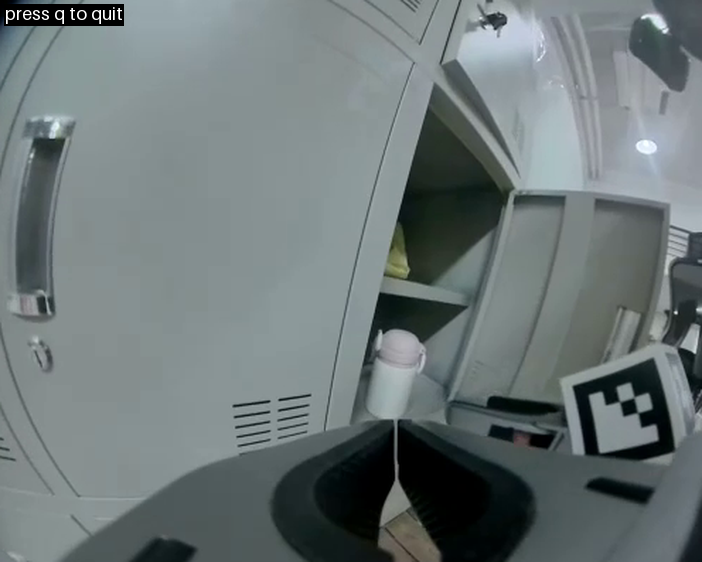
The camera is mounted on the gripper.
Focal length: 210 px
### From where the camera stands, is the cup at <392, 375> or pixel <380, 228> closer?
It's pixel <380, 228>.

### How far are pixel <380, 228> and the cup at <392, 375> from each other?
Roughly 20.3 centimeters.

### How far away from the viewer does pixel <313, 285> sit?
Looks like 15.4 centimeters.

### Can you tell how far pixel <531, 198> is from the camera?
Roughly 27.6 centimeters.

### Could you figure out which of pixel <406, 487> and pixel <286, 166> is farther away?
Pixel <286, 166>.

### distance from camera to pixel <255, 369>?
14.1 centimeters, roughly.

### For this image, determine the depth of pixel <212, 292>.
It's about 12.2 centimeters away.

